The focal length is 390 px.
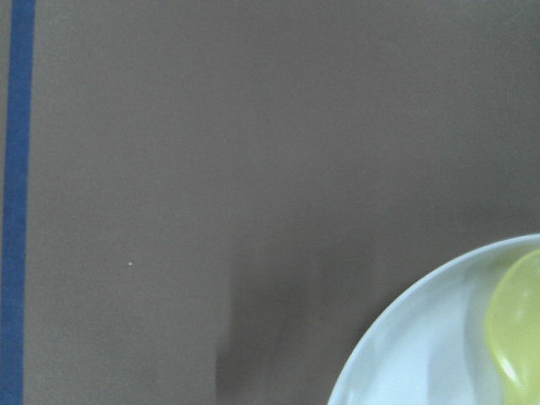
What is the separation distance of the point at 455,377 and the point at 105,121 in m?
0.19

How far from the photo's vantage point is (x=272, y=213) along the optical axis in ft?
0.57

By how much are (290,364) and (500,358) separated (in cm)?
8.7

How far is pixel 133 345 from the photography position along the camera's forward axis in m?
0.17

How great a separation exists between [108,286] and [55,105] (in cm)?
8.3

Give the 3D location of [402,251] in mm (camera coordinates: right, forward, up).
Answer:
(58, 173, -20)

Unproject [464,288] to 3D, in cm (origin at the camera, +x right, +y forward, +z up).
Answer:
(8.0, 16.3, -3.5)

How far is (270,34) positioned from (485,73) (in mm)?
97

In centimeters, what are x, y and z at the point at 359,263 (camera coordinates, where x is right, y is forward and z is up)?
(3.9, 17.3, -2.6)

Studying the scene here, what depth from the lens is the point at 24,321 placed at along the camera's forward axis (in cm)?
17.1

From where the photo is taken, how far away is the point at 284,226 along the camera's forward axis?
0.566ft

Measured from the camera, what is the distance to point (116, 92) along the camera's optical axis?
0.571 ft

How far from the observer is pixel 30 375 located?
170mm

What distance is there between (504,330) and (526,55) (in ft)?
0.40

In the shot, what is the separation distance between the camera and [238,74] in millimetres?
174

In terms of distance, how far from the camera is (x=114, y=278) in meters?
0.17

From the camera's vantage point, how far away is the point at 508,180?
0.17m
